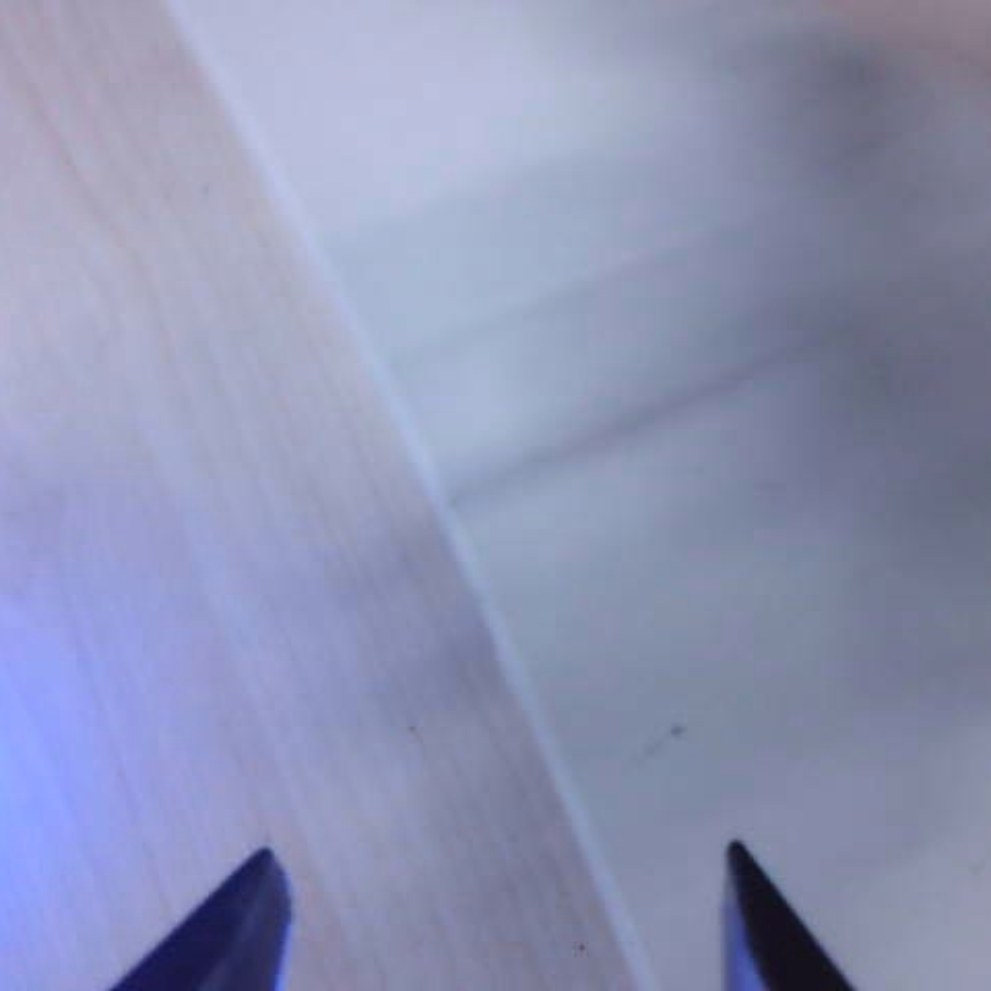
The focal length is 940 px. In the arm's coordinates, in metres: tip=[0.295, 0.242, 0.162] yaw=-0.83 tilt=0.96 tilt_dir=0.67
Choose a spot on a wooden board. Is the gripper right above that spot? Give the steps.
Wooden board: at (213, 649)
Where the gripper would land: (506, 877)
Gap right in the image ≈ -0.077 m
Gap up in the image ≈ 0.052 m
Image right, in the arm's axes = (cos(yaw), sin(yaw)) = (cos(-0.83), sin(-0.83)) = (0.675, -0.738)
Image up, in the arm's axes = (-sin(yaw), cos(yaw)) = (0.738, 0.675)
Move = gap right × image right + gap up × image up = -0.077 × (0.675, -0.738) + 0.052 × (0.738, 0.675) = (-0.014, 0.092) m
Goal = tip + move = (0.295, 0.242) + (-0.014, 0.092) = (0.281, 0.334) m
Length of the move = √((-0.014)² + 0.092²) = 0.093 m
Lined up (within 0.02 m)? 0.093 ≥ 0.02, so no
